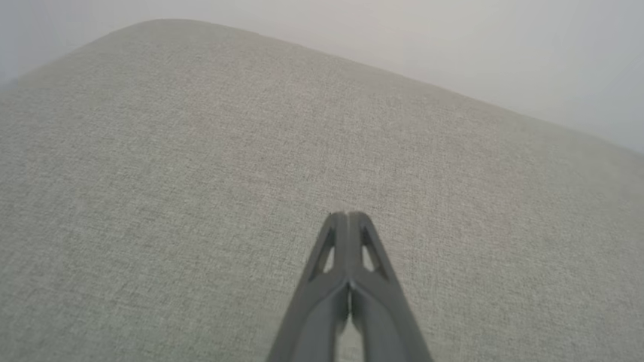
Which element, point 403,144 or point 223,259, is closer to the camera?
point 223,259

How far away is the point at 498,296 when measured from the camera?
0.216m

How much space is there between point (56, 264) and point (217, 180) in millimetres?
94

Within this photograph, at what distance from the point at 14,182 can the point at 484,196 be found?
11.91 inches

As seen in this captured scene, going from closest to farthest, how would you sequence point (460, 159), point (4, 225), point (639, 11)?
point (4, 225), point (460, 159), point (639, 11)

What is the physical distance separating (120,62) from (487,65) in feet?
1.757

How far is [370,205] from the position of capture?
0.250 meters

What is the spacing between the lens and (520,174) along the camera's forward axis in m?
0.293

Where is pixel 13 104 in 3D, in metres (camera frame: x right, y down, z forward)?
(-0.232, -0.058, 0.287)

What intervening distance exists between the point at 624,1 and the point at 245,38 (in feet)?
1.878

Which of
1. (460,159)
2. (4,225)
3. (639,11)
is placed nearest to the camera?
(4,225)

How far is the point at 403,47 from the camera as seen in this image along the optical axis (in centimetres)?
59.8

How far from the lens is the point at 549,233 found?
25.2cm

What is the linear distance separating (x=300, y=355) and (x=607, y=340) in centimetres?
23.2

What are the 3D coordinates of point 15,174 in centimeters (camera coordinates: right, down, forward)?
(-18.1, -0.4, 22.7)

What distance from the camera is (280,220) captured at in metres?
0.232

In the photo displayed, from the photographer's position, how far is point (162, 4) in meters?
0.616

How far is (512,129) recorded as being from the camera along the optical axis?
1.145 feet

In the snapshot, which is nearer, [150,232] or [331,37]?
[150,232]

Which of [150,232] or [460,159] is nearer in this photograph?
[150,232]

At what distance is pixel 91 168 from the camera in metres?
0.241

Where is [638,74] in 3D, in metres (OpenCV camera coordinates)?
(0.544, -0.182, 0.574)

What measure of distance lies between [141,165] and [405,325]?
226 millimetres
